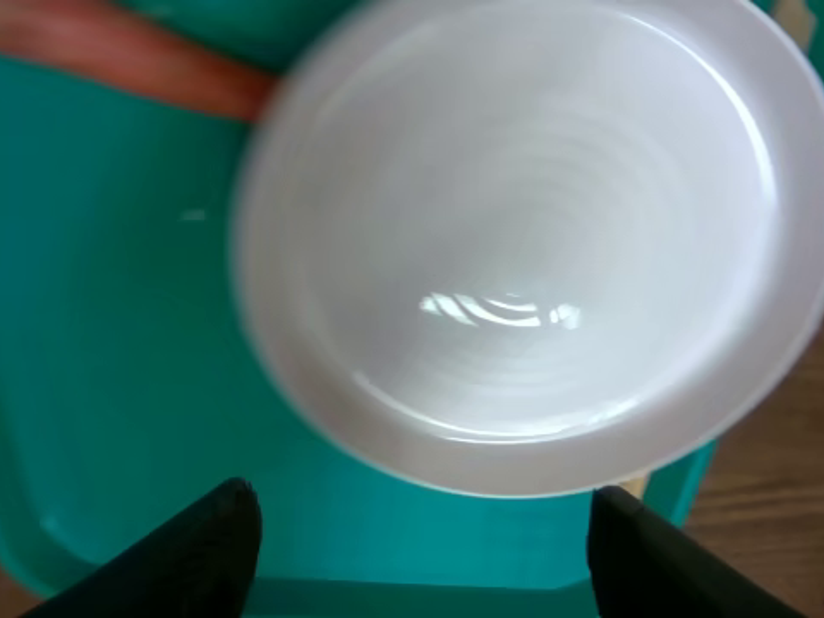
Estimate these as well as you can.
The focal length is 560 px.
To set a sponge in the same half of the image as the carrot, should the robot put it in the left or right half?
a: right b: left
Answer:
b: left
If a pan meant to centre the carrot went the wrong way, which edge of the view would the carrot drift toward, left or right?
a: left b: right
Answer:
a: left
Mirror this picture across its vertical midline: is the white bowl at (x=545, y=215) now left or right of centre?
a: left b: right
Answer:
a: left
